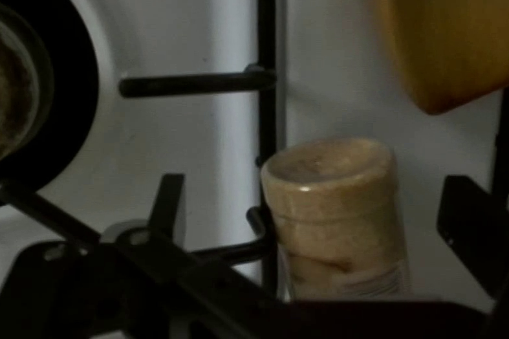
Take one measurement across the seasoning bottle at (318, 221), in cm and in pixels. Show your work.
Actual size ~ 3.8 cm
Opposite edges: (276, 227), (397, 212)
Apparent size = sqrt((397 - 276)**2 + (227 - 212)**2) = 122 px
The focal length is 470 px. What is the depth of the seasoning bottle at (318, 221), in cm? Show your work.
Depth = focal length * actual size / apparent size = 470 * 3.8 / 122 = 14.6 cm
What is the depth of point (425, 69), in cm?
17.2
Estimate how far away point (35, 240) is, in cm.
19.0
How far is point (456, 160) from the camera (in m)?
0.202
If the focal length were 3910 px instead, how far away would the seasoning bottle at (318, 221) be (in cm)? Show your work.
Depth = focal length * actual size / apparent size = 3910 * 3.8 / 122 = 121.8 cm
